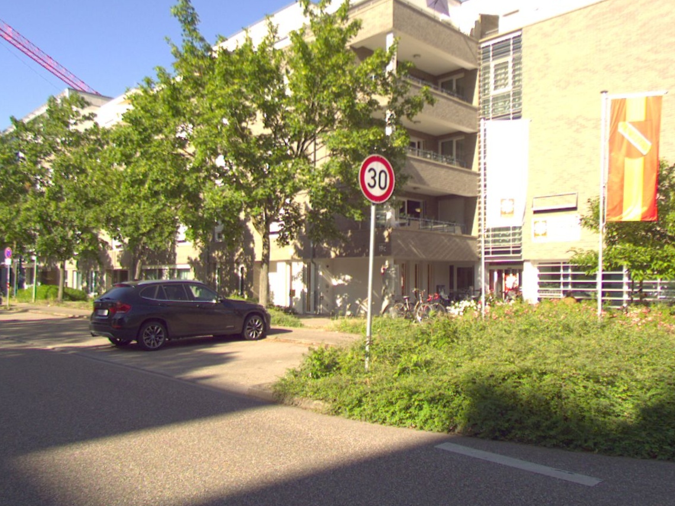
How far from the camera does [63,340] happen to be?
1573 centimetres

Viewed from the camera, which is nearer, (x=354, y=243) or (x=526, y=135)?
(x=526, y=135)

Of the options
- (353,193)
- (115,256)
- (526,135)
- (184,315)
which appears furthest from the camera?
(115,256)

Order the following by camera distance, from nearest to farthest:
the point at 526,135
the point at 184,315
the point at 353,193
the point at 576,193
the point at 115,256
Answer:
the point at 184,315 → the point at 526,135 → the point at 353,193 → the point at 576,193 → the point at 115,256

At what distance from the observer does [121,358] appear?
1182 cm

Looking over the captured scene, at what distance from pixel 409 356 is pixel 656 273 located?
1017 cm

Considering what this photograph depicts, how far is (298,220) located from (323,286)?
16.4 feet

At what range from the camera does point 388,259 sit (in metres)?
22.9

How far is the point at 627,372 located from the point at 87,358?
9929 mm

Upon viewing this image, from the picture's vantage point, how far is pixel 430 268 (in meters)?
28.3

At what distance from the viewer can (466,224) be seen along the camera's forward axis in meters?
27.2

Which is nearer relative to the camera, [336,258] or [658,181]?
[658,181]

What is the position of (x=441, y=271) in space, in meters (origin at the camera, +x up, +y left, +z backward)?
(-0.88, -5.01, -28.51)

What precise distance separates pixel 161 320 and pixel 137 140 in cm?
675

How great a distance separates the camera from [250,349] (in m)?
13.2

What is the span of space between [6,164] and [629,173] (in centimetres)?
3008

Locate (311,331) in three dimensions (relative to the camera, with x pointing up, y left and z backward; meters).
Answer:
(-2.16, 0.74, -16.60)

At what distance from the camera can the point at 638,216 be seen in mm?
14452

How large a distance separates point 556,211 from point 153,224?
1647 cm

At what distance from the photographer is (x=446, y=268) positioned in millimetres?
28771

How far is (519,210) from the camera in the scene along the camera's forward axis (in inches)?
673

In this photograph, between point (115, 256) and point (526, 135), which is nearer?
point (526, 135)

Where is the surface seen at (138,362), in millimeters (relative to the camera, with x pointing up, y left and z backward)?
(-2056, 3872, -11318)
